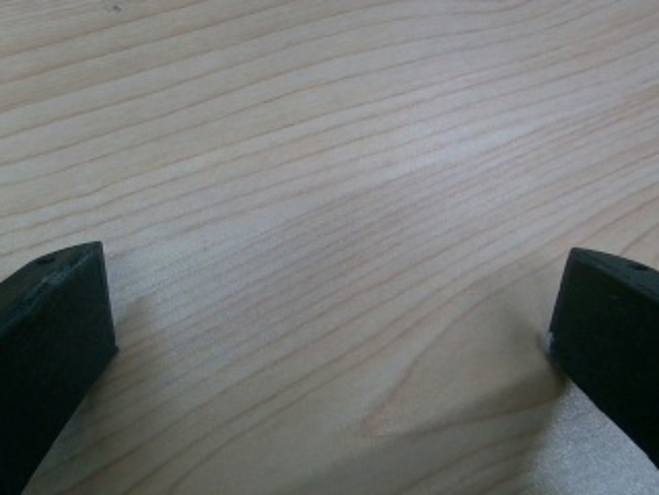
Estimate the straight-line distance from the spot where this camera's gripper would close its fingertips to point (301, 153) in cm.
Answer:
3.2

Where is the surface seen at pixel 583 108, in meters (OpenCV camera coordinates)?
(0.070, -0.039, 0.131)

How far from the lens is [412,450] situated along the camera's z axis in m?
0.089

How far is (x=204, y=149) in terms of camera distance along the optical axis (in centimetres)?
11.3

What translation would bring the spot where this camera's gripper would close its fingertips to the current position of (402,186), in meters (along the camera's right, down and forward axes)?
(0.018, -0.022, 0.001)

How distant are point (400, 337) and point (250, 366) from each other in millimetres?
33

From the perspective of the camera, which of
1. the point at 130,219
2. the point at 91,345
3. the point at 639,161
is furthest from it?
the point at 639,161

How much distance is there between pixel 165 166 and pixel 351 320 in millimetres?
60

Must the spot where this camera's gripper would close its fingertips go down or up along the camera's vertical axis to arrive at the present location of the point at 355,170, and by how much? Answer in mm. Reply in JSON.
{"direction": "up", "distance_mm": 26}

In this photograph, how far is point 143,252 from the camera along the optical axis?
0.327 ft

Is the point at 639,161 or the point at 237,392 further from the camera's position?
the point at 639,161

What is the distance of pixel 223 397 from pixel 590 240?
3.69 inches

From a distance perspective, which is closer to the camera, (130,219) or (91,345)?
(91,345)

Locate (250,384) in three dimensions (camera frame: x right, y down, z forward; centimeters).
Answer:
(-1.6, 2.8, 9.1)

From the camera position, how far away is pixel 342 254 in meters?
0.105

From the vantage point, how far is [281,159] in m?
0.114

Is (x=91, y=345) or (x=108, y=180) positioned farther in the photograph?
(x=108, y=180)

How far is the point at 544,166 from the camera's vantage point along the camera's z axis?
121mm

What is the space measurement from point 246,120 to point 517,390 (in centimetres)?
9.1

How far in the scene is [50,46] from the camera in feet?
0.401

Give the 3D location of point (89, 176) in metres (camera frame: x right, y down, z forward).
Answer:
(-0.060, -0.018, 0.106)

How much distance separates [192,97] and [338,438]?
0.093m

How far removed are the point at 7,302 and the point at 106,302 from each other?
2.0 centimetres

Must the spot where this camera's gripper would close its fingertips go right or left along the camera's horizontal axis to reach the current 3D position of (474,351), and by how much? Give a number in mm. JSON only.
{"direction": "right", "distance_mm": 31}

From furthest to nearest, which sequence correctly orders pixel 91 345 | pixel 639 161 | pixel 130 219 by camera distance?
pixel 639 161 → pixel 130 219 → pixel 91 345

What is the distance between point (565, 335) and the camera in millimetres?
91

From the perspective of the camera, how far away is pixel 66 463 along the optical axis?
8.1 cm
